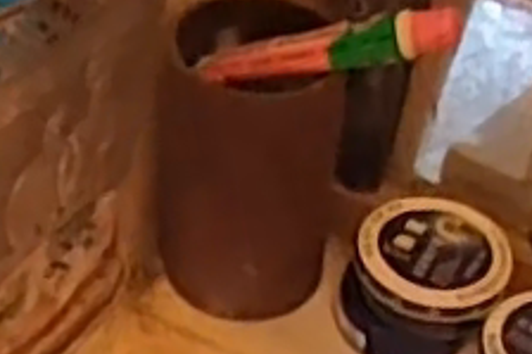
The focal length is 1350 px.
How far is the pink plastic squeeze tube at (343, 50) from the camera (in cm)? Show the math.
Opposite edges: (197, 75), (461, 26)
Real size ~ 11.9 cm
Size in the image = sqrt((461 - 197)**2 + (75 - 26)**2) = 269 px
Distance = focal length * real size / size in the image = 1350 * 11.9 / 269 = 59.7 cm
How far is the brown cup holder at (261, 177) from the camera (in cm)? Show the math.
Opposite edges: (265, 0), (226, 320)
Real size ~ 15.7 cm
Size in the image = sqrt((265 - 226)**2 + (320 - 0)**2) = 322 px
Distance = focal length * real size / size in the image = 1350 * 15.7 / 322 = 65.8 cm
